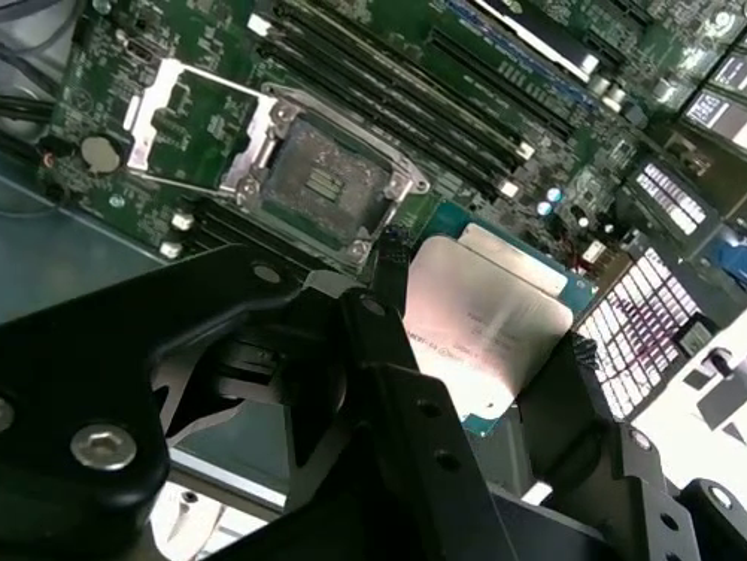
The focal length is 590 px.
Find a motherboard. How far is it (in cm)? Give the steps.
Pixel: (295, 127)
Edges: (45, 138), (649, 138)
Apparent size = 649 − 45 = 604 px
Actual size ≈ 33.1 cm
Depth = focal length × actual size / apparent size = 590 × 33.1 / 604 = 32.3 cm
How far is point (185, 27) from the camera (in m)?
0.295
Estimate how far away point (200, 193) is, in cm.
33.7
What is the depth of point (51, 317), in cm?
7.6
